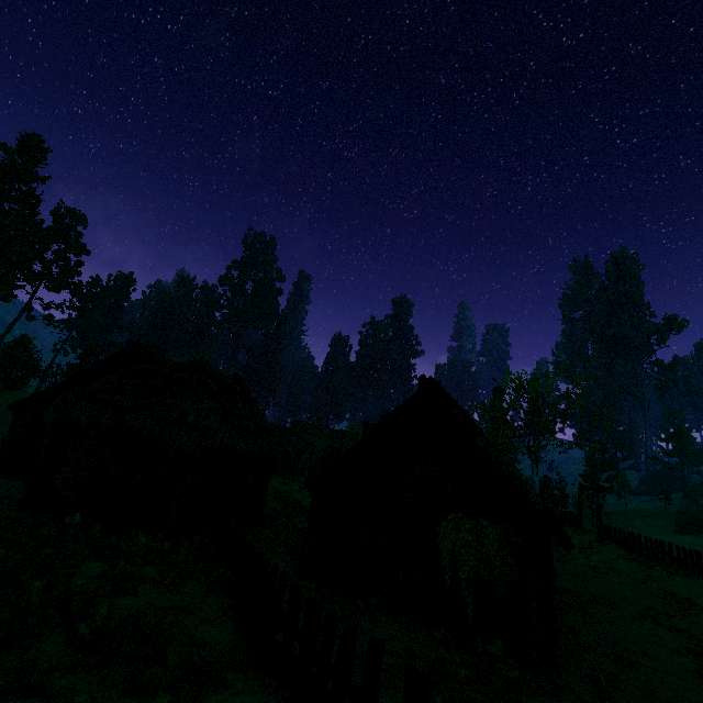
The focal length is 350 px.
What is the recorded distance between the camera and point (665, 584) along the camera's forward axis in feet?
58.5

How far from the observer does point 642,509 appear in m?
56.3

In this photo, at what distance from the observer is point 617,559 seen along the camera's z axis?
2184cm

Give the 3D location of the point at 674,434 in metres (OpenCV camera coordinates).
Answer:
(61.78, 15.84, 67.12)

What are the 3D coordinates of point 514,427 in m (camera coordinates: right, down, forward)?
(17.69, 8.28, 38.12)

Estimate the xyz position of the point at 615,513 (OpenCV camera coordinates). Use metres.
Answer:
(41.48, 25.44, 55.19)

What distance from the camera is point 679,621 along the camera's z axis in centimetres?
1512

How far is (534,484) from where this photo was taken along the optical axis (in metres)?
37.1

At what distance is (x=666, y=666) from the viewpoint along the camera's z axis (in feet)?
36.1

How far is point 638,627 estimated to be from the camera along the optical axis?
14.1 m

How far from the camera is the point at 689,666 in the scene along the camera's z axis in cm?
1131

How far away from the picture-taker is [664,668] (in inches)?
427

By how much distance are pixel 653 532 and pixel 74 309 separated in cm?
9387

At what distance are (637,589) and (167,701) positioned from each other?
76.2ft

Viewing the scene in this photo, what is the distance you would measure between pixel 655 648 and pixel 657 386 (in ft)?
294

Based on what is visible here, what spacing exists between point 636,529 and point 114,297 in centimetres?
9580
